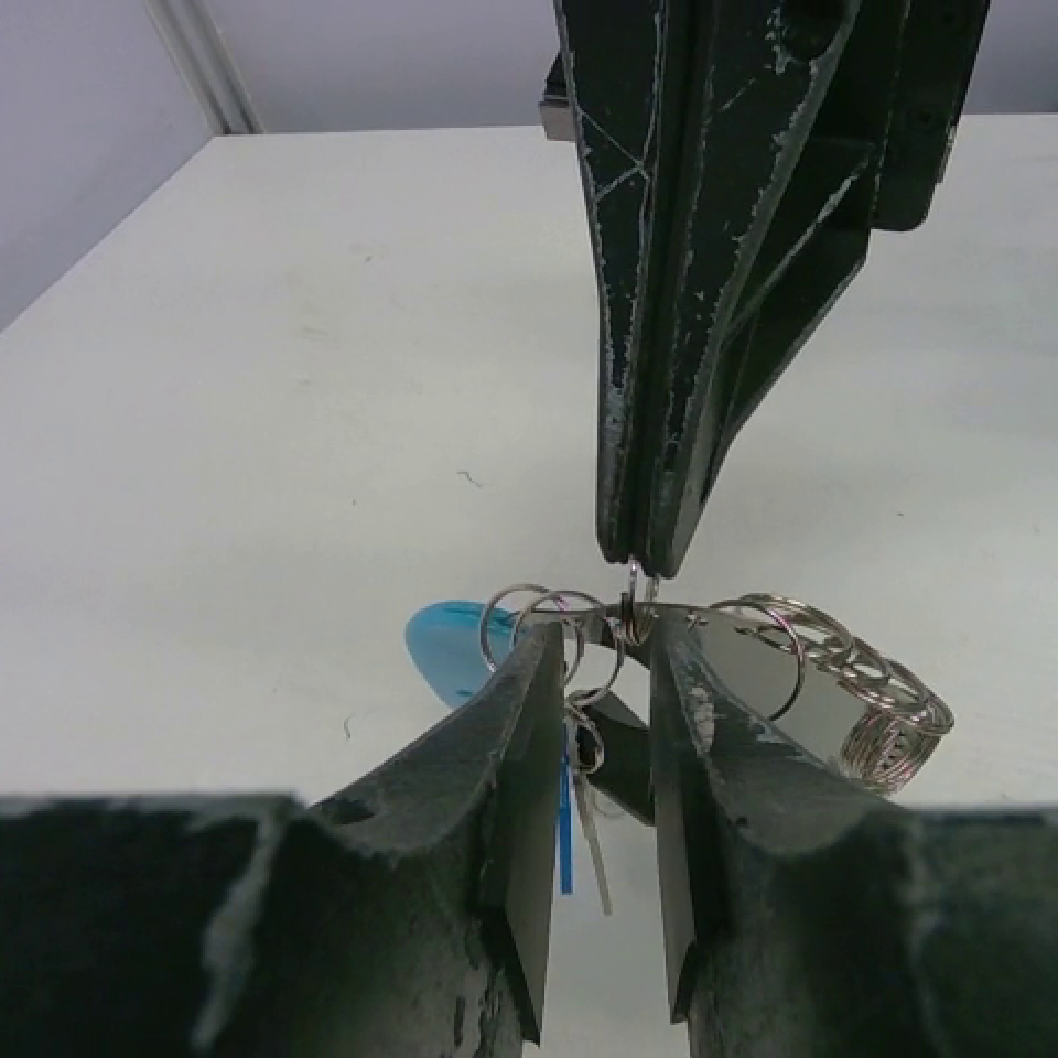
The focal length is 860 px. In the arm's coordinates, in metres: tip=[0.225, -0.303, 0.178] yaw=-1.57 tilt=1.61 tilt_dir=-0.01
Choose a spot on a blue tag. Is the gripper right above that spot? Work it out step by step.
Blue tag: pixel (439, 633)
Spot straight below the gripper: (709, 932)
Gap right in the picture ≈ -0.042 m
Gap up in the picture ≈ 0.024 m
Picture right, in the arm's axes = (cos(yaw), sin(yaw)) = (cos(-1.57), sin(-1.57)) = (0.001, -1.000)
Picture up, in the arm's axes = (-sin(yaw), cos(yaw)) = (1.000, 0.001)
Move = gap right · picture right + gap up · picture up = -0.042 · (0.001, -1.000) + 0.024 · (1.000, 0.001) = (0.024, 0.042) m
New position = tip + move = (0.225, -0.303) + (0.024, 0.042) = (0.249, -0.261) m
Length of the move = √(0.024² + 0.042²) = 0.048 m
Lined up (within 0.02 m)? 0.048 ≥ 0.02, so no
